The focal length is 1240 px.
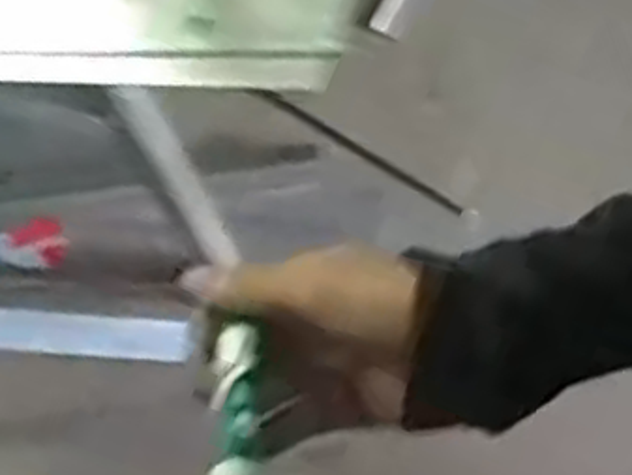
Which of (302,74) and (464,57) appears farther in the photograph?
(464,57)

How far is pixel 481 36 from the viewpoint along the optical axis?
5.413 ft

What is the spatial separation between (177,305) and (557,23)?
626 millimetres

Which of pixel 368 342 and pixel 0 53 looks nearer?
pixel 368 342

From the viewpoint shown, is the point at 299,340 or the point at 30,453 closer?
the point at 299,340

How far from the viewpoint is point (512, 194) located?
5.243ft

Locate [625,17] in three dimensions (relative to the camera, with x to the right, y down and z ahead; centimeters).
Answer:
(41.4, -29.4, 163.6)

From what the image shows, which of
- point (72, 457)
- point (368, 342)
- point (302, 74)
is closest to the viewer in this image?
point (368, 342)

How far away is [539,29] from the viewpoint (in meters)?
1.652

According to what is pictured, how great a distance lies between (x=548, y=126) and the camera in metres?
1.621

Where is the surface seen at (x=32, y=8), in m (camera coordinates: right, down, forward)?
(-0.181, -0.147, 0.815)

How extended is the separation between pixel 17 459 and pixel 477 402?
114.8 centimetres

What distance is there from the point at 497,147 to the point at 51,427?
0.674 metres

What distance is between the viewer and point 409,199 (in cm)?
159.9

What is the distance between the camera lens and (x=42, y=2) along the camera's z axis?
2.692 feet

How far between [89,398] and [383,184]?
1.526 feet

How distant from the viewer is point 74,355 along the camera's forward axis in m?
1.619

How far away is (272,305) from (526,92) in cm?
119.4

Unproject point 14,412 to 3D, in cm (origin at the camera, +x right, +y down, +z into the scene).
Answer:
(-38.4, 22.3, 161.9)

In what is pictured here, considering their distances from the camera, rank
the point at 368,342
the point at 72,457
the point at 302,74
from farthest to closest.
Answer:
1. the point at 72,457
2. the point at 302,74
3. the point at 368,342

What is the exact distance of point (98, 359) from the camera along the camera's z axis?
1.612 m

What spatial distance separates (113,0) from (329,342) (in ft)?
1.292

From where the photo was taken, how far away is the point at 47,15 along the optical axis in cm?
80.9
